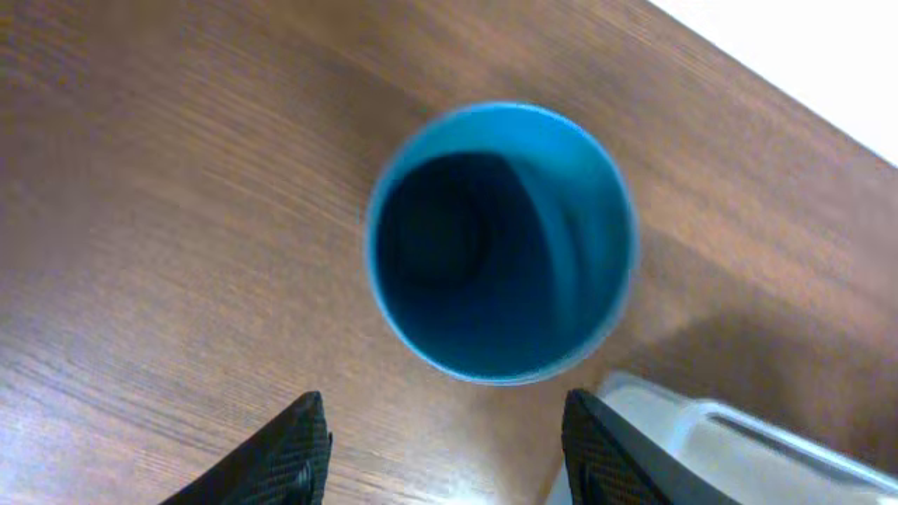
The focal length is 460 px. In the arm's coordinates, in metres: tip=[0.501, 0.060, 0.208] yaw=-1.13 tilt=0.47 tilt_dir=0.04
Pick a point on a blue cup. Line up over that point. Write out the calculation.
Blue cup: at (503, 239)
Going straight down, the gripper lands at: (417, 357)
Gap right in the image ≈ 0.068 m
Gap up in the image ≈ 0.037 m
Image right, in the arm's axes = (cos(yaw), sin(yaw)) = (cos(-1.13), sin(-1.13)) = (0.427, -0.904)
Image up, in the arm's axes = (-sin(yaw), cos(yaw)) = (0.904, 0.427)
Move = gap right × image right + gap up × image up = 0.068 × (0.427, -0.904) + 0.037 × (0.904, 0.427) = (0.062, -0.046) m
Goal = tip + move = (0.501, 0.060) + (0.062, -0.046) = (0.563, 0.014) m
Distance to move = √(0.062² + (-0.046)²) = 0.077 m
Lined up before the move (within 0.02 m)? 0.077 ≥ 0.02, so no
